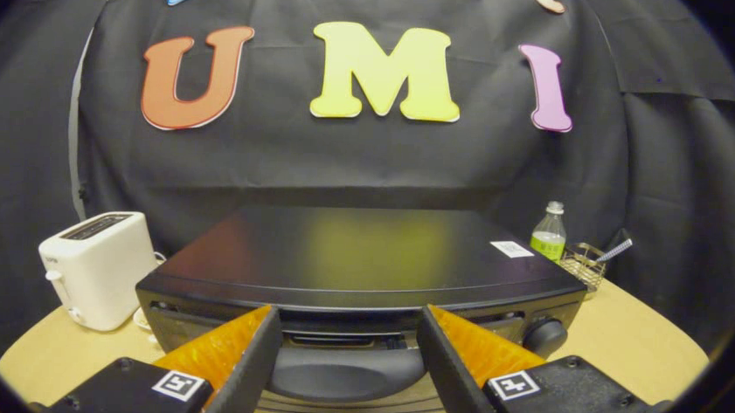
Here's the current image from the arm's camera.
(1) Report the depth value at the surface at 301,307.
Solution: 144 mm
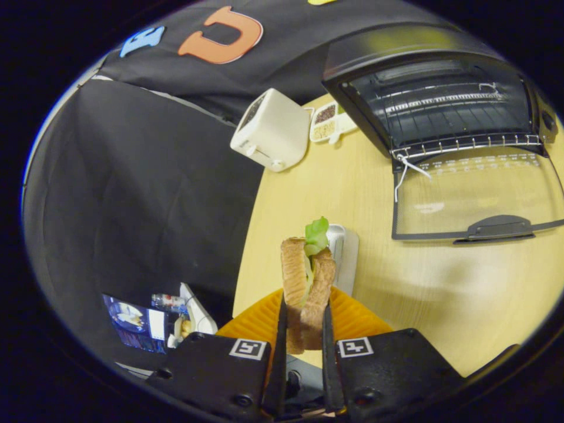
(2) Report the depth value at the surface at 404,225.
Solution: 227 mm
